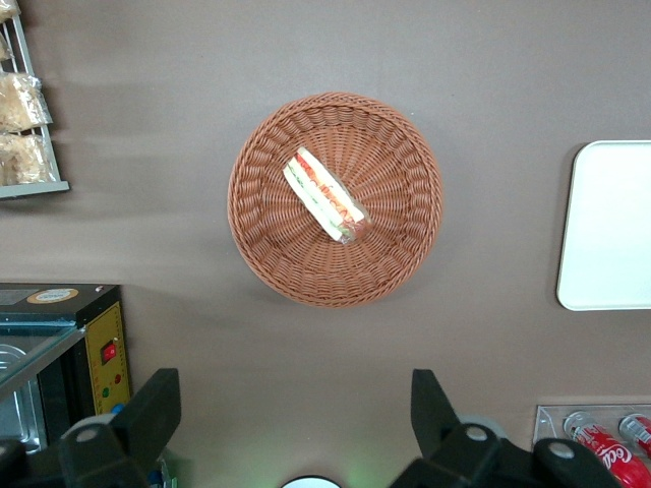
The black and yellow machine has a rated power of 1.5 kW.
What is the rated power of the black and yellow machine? The black and yellow machine has a rated power of 1.5 kW.
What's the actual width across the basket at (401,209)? 29.0 cm
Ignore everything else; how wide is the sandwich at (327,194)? 5.3 cm
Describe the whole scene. A round woven basket holding a wrapped sandwich sits on a grey surface. Around it are a rack of packaged food, a black and yellow machine, a white tray and some red cans in a clear holder. Dark gripper parts reach in from the bottom edge.
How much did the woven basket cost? I can't tell what the basket cost from the photo.
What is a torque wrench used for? A torque wrench is used to tighten a bolt or nut to a set amount of torque.
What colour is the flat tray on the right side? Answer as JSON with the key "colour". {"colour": "white"}
